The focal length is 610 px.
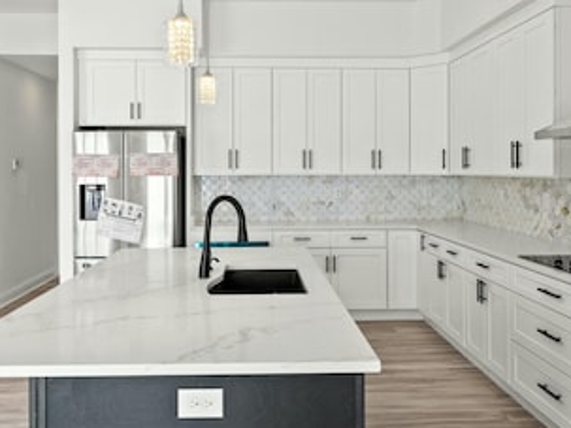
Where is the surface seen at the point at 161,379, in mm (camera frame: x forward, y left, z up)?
(1619, 326, -428)

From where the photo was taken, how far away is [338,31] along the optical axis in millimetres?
5530

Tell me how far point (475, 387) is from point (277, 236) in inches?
79.8

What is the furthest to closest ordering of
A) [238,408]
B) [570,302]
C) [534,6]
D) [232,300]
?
1. [534,6]
2. [570,302]
3. [232,300]
4. [238,408]

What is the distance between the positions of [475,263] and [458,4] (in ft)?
7.07

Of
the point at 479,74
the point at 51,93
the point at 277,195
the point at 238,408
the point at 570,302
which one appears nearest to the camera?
the point at 238,408

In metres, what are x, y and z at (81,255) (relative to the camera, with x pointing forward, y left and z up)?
(5.04, 1.68, -0.33)

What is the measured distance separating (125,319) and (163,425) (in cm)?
40

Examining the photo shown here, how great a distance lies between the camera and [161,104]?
5151 mm

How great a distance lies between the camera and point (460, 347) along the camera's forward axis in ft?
15.1

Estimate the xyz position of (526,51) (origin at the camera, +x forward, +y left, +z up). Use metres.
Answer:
(4.05, -1.59, 1.08)

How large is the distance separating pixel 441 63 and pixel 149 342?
4.60 metres

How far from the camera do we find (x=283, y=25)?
549 centimetres

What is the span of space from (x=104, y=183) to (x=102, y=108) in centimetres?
67

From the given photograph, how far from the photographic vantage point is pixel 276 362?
153 cm

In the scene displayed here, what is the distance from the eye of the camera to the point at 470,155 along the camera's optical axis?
507 centimetres

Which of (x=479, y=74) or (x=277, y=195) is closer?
(x=479, y=74)

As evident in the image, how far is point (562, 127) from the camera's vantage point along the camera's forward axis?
3.35 meters

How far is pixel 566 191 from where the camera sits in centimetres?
421

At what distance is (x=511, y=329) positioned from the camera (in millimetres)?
3669

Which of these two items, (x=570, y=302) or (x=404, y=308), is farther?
(x=404, y=308)

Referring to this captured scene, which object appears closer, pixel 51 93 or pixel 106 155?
pixel 106 155

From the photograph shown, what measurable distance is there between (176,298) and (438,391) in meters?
2.36
